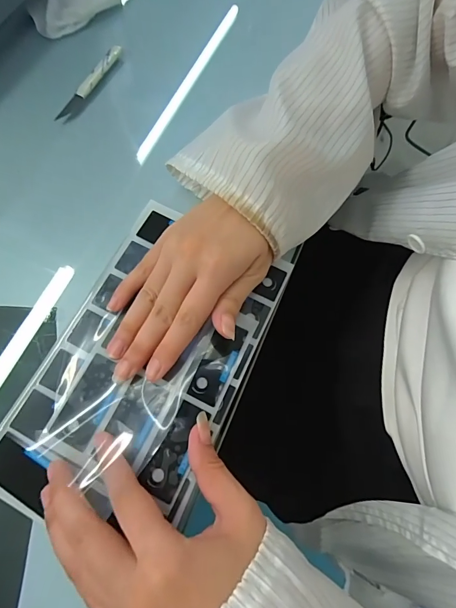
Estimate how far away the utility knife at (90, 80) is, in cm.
36.6
